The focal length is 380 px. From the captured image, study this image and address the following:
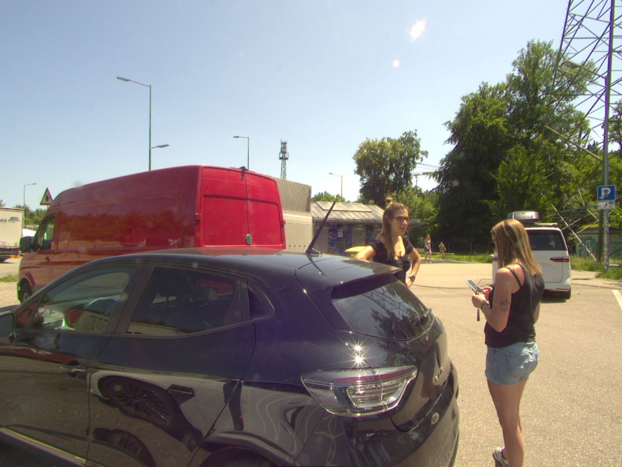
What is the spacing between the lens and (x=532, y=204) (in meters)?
31.1

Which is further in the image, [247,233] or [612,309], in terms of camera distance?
[612,309]

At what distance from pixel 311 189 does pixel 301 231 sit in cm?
110

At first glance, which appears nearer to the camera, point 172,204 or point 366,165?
point 172,204

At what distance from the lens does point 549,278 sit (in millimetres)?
2108

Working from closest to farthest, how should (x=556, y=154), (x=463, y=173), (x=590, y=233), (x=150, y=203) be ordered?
(x=150, y=203) → (x=590, y=233) → (x=556, y=154) → (x=463, y=173)

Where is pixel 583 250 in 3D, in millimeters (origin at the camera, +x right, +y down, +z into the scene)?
(27132, 1616, 37865)

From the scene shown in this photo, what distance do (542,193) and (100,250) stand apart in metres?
32.8

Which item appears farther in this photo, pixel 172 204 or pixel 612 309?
pixel 612 309

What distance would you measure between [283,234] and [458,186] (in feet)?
170

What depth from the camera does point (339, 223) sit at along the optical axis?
28025mm

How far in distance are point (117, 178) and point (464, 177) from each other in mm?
49216

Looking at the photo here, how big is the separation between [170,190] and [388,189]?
60.9 metres

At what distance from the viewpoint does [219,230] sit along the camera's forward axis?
16.8 ft

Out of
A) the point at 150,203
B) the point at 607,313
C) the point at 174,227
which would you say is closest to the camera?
the point at 174,227

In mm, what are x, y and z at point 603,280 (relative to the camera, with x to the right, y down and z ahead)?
(11368, 1763, 14758)

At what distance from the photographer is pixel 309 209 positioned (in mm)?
9590

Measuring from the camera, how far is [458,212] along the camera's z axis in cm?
5145

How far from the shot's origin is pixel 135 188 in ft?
19.0

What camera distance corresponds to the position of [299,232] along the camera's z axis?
29.9ft

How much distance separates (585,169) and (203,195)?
231 ft

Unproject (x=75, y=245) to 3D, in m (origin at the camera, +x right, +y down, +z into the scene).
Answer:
(-4.19, 0.21, 6.79)

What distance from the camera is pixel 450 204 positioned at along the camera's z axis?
4994 cm
